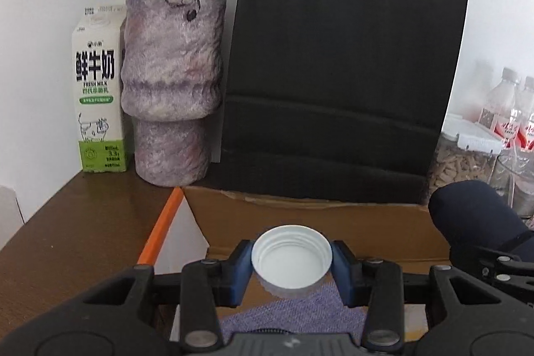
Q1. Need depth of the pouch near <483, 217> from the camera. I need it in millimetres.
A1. 179

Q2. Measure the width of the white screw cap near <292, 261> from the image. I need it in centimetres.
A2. 3.5

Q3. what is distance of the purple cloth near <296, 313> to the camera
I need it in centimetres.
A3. 22.4

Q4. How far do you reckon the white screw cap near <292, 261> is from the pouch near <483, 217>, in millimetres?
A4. 136

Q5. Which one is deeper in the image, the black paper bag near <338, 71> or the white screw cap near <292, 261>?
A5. black paper bag

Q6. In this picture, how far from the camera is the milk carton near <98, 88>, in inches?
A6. 13.5

